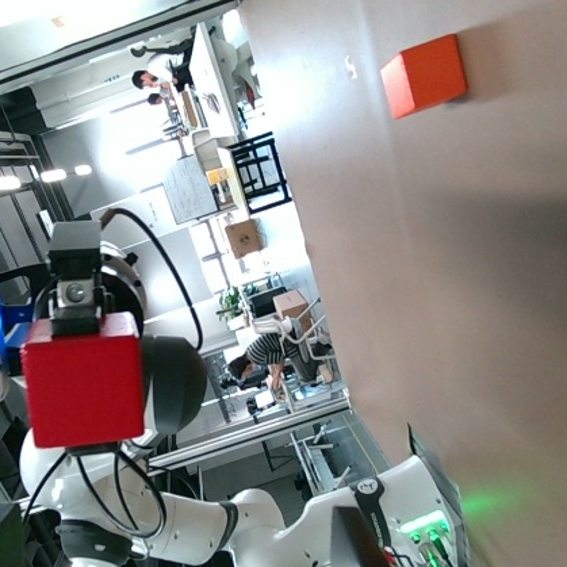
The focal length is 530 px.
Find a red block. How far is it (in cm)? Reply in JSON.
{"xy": [422, 77], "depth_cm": 44.2}
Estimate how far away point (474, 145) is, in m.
0.464
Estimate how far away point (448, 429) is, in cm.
78.2
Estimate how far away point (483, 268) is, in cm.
51.8
